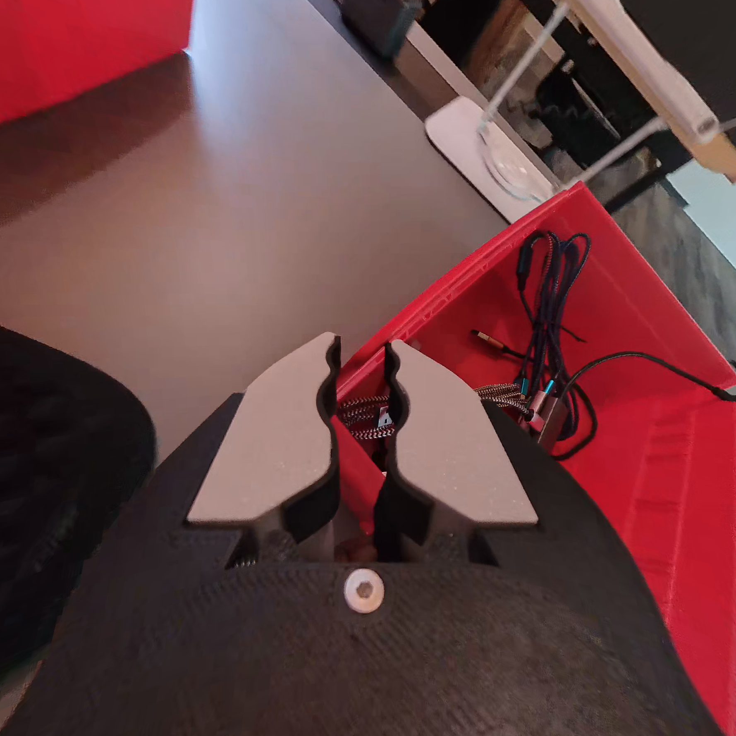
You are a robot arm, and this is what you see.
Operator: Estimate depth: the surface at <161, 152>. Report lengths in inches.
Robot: About 8.6 inches.
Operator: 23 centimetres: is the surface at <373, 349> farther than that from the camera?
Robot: Nope.
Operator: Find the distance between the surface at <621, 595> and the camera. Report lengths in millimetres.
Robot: About 55 millimetres.
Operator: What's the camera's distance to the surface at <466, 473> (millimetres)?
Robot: About 74 millimetres.
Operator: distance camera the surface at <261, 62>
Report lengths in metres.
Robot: About 0.294 metres.
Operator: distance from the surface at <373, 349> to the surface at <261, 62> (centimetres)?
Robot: About 32.6 centimetres.
